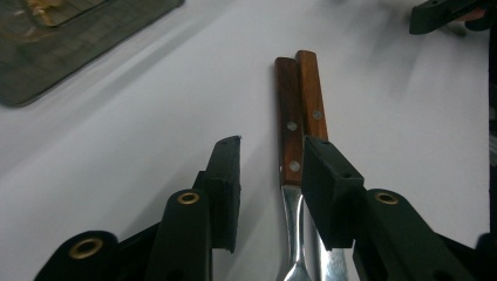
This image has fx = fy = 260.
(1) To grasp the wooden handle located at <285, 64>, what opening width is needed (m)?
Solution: 0.014
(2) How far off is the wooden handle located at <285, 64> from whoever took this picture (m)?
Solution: 0.181
